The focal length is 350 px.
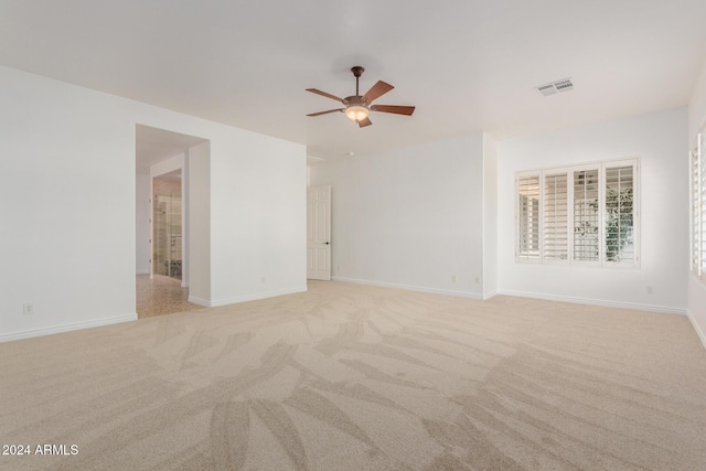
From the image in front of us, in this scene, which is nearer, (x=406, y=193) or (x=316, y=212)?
(x=406, y=193)

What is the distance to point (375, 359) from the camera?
10.4ft

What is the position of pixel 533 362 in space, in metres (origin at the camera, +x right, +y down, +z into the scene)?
(1.61, 1.13, 3.11)

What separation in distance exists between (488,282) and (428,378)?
3.82m

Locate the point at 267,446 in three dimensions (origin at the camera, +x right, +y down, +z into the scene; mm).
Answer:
(-462, 1138, 1879)

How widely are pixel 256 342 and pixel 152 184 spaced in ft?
22.4

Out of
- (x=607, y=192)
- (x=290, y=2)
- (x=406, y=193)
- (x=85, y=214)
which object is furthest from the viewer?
(x=406, y=193)

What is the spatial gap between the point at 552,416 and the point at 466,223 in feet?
14.1

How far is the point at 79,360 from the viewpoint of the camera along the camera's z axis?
10.3ft

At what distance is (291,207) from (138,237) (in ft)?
18.7

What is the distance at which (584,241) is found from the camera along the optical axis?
566cm

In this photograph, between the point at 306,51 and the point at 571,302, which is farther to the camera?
the point at 571,302

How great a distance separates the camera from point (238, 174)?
19.1 ft

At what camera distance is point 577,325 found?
4.32 m

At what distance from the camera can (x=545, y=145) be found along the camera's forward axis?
236 inches

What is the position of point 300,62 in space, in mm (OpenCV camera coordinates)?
(-527, -1742, 3500)

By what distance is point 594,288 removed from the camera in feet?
18.3

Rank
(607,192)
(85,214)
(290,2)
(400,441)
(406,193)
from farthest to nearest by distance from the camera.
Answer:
(406,193), (607,192), (85,214), (290,2), (400,441)

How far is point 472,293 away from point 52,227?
19.7 ft

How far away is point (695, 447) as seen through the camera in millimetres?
1893

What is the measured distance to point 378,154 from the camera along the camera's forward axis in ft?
24.6

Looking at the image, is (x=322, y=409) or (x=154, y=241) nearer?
(x=322, y=409)

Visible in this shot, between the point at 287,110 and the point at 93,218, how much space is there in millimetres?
2793
